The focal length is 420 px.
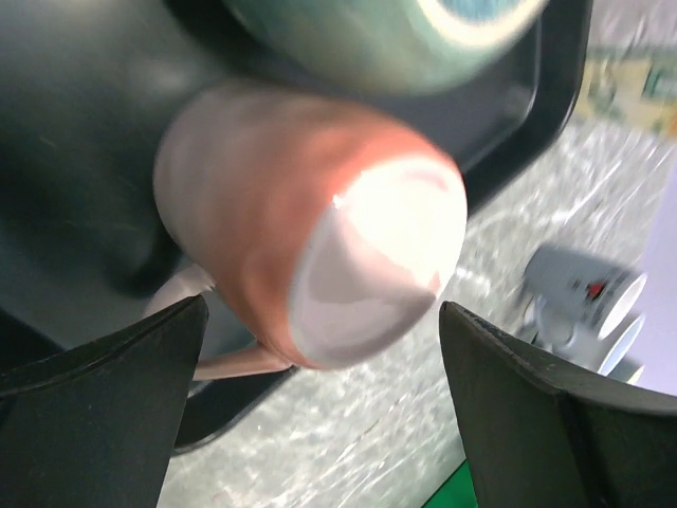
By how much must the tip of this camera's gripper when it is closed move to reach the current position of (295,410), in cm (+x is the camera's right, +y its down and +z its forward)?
(-2.3, 9.1, 14.3)

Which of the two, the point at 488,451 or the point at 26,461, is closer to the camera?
the point at 26,461

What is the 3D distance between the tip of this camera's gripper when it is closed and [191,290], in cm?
5.1

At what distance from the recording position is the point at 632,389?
0.071m

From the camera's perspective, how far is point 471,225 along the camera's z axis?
1.047 ft

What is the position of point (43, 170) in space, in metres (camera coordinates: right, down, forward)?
(-0.098, -0.029, 0.137)

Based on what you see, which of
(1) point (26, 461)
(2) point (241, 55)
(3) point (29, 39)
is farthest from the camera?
(2) point (241, 55)

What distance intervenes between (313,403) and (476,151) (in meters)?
0.210

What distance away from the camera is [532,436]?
0.253ft

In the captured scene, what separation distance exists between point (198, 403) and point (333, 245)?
15.7cm

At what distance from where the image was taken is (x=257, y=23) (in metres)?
0.115

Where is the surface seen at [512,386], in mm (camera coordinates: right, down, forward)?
(37, 27, 86)

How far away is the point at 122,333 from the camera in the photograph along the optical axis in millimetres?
105

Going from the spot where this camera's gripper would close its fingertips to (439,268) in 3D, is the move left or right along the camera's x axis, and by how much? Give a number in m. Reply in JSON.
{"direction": "right", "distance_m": 0.040}

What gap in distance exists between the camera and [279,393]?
272 millimetres

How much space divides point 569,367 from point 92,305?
0.555ft

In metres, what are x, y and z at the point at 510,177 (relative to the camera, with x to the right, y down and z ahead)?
(0.116, -0.053, 0.277)

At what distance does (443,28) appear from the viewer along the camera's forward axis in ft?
0.329

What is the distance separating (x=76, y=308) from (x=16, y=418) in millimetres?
115

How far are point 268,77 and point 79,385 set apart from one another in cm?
13.5

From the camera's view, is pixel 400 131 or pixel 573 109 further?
pixel 573 109

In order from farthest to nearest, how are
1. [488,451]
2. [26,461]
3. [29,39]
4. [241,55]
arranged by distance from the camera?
[241,55] > [29,39] > [488,451] > [26,461]

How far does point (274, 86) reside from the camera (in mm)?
154

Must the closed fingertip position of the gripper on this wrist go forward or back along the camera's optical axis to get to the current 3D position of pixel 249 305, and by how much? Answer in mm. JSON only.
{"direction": "back", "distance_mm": 28}

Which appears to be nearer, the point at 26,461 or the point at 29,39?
the point at 26,461

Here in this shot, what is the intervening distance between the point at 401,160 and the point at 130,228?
0.372 feet

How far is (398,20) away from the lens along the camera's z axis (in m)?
0.095
